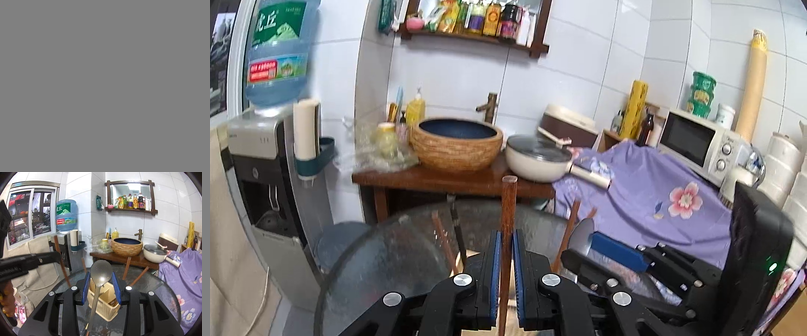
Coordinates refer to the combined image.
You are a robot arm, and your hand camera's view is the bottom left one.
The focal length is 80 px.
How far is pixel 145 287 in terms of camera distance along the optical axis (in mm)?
392

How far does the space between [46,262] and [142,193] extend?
1272mm

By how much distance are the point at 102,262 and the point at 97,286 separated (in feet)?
0.126

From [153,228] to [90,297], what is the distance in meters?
1.118

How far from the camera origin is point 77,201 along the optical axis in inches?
32.06

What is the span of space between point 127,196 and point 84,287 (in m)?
1.228

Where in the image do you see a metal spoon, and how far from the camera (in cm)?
(101, 271), 11.8 cm

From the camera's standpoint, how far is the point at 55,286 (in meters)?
0.405

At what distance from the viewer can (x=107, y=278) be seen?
0.117 metres

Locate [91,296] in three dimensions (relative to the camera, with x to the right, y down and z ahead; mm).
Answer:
(-32, 141, 230)

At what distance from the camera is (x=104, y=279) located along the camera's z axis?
11.6cm

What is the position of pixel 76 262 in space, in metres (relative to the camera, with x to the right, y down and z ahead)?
(-0.321, 0.116, 0.992)

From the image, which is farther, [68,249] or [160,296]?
[68,249]

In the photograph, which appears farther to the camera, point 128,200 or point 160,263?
point 128,200

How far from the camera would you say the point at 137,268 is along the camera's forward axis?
597mm

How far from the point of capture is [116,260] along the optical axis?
78.8 cm

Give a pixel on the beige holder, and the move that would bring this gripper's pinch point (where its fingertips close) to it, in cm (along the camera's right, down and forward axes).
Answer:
(107, 298), offset (2.5, 14.1, 14.1)

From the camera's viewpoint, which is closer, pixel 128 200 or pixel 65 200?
pixel 65 200

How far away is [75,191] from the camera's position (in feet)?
2.532

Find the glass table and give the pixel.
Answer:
(157, 285)
